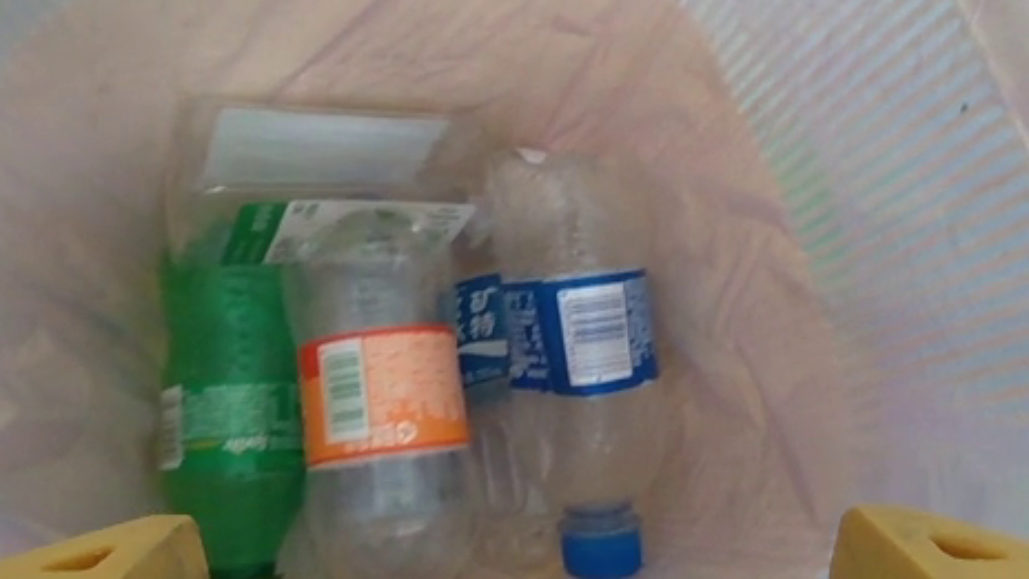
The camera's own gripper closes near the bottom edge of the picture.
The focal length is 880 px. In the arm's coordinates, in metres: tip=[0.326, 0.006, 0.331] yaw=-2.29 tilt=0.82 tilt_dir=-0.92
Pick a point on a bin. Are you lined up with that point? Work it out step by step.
Bin: at (910, 140)
Going straight down, the gripper lands at: (390, 557)
Error right in the picture: about 0.118 m
Error up in the picture: about 0.097 m
Picture right, in the arm's axes = (cos(yaw), sin(yaw)) = (cos(-2.29), sin(-2.29)) = (-0.659, -0.752)
Picture up, in the arm's axes = (-sin(yaw), cos(yaw)) = (0.752, -0.659)
Move = error right * picture right + error up * picture up = 0.118 * (-0.659, -0.752) + 0.097 * (0.752, -0.659) = (-0.005, -0.153) m
Target = tip + move = (0.326, 0.006) + (-0.005, -0.153) = (0.321, -0.147) m
Length of the move = sqrt((-0.005)^2 + (-0.153)^2) = 0.153 m
Lined up (within 0.02 m)? 0.153 >= 0.02, so no
